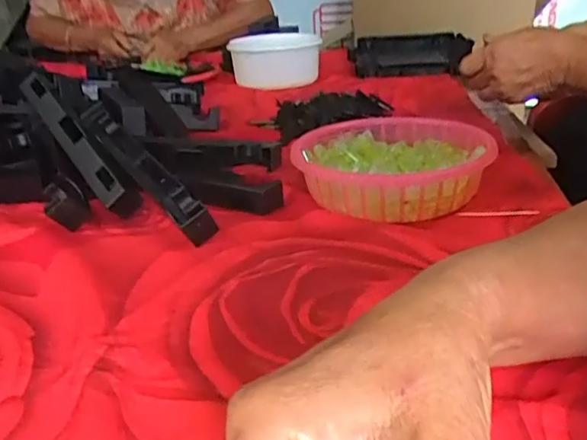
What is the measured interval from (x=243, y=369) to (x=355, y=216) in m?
0.204

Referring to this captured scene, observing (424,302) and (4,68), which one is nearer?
(424,302)

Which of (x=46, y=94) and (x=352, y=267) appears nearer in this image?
(x=352, y=267)

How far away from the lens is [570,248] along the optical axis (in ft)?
0.893

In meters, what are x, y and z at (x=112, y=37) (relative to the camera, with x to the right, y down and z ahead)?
(-0.371, -0.374, 1.233)

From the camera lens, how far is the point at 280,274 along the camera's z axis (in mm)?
416

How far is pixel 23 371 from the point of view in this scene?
0.325 m

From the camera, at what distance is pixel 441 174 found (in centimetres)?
44.6

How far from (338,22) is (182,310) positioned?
6.889 ft

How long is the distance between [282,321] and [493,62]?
1.491 feet

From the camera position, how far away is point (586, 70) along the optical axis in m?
0.613

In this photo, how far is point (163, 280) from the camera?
0.410 m

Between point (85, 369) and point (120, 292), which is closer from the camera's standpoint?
point (85, 369)

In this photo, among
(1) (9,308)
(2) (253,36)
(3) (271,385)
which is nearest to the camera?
(3) (271,385)

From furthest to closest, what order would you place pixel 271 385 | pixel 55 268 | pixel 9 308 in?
pixel 55 268
pixel 9 308
pixel 271 385

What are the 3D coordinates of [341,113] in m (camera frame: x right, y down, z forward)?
(0.062, -0.139, 0.783)

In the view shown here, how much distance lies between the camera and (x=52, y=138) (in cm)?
54.5

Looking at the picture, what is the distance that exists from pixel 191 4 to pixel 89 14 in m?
0.210

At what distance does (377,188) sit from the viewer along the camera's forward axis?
453 millimetres

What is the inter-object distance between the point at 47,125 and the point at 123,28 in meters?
0.747

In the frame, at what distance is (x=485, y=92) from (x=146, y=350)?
527 millimetres

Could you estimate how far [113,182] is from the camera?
1.656ft

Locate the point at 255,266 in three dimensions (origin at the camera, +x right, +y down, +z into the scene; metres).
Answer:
(-0.027, 0.033, 0.426)
